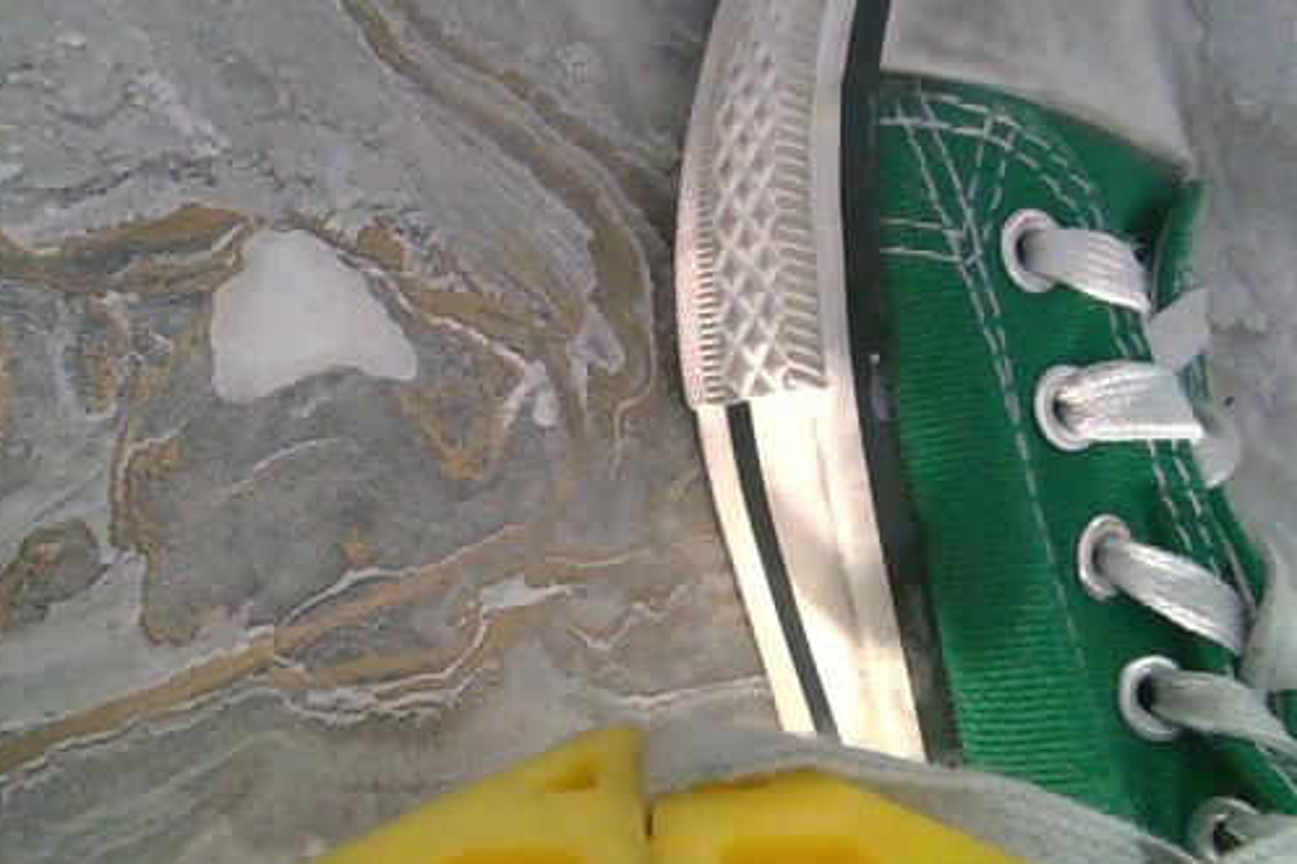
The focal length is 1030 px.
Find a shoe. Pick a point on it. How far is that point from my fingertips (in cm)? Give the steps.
Where the fingertips would meet: pixel (635, 783), depth: about 9.3 cm
Shoe: pixel (940, 317), depth: about 11.0 cm
Ahead = object depth - fingertip depth = 11.0 - 9.3 = 1.7 cm
Right of the fingertips: about 3.3 cm
Down from the fingertips: about -4.4 cm
Straight-line distance = sqrt(ahead^2 + right^2 + down^2) = sqrt(1.7^2 + 3.3^2 + (-4.4)^2) = 5.8 cm
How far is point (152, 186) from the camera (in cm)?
10.0
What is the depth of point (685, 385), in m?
0.133
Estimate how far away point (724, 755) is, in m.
0.082
